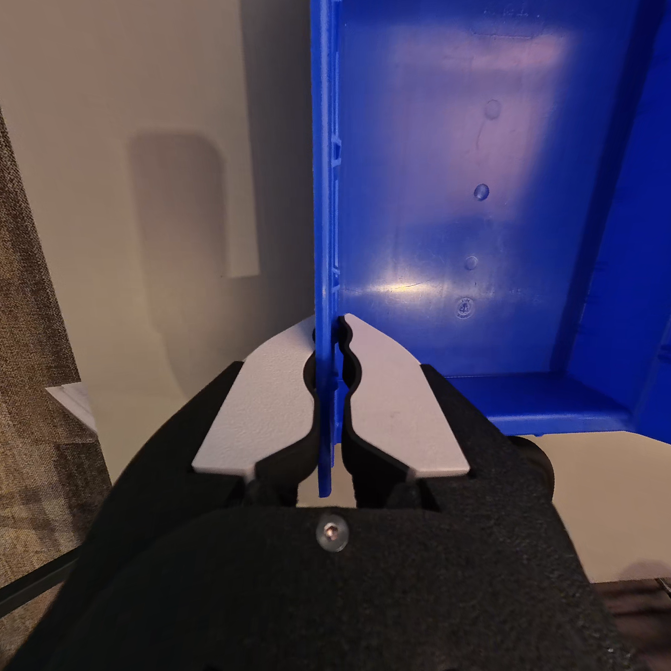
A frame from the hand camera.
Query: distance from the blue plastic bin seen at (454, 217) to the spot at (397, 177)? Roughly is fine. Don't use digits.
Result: four centimetres
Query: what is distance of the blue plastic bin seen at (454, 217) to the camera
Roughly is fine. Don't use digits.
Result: eighteen centimetres
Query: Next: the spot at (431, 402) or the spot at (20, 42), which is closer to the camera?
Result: the spot at (431, 402)
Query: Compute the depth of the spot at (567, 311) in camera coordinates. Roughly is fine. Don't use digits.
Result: twenty centimetres
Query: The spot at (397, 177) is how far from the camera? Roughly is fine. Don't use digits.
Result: seventeen centimetres
